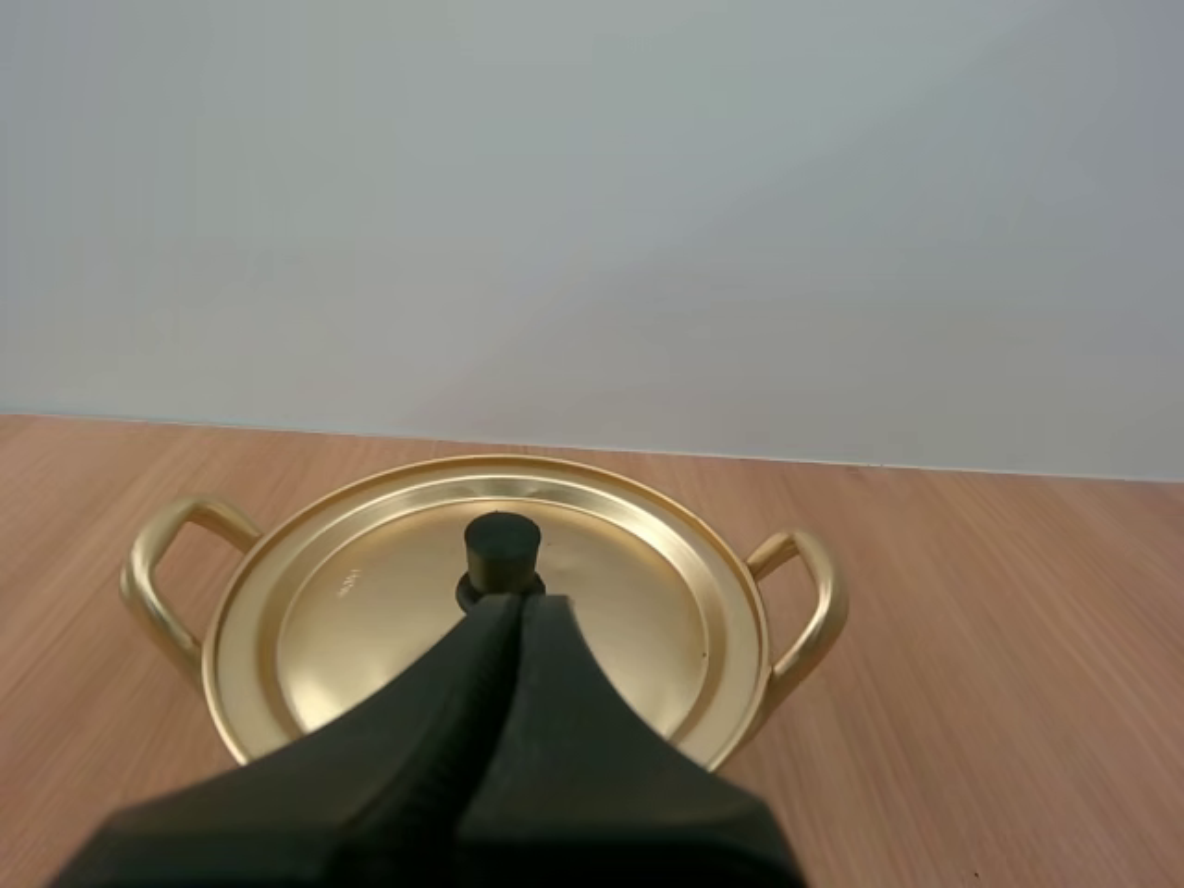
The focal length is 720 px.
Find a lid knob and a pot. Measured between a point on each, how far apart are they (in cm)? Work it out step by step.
Lid knob: at (502, 544), depth ≈ 20.8 cm
Pot: at (829, 615), depth ≈ 20.8 cm
Offset across the image ≈ 9.7 cm
Depth offset = 20.8 − 20.8 = 0.0 cm
Total distance = √(offset across the image² + depth offset²) = √(9.7² + 0.0²) = 9.7 cm
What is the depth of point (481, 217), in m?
0.375
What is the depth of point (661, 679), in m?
0.208
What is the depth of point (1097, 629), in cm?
34.4
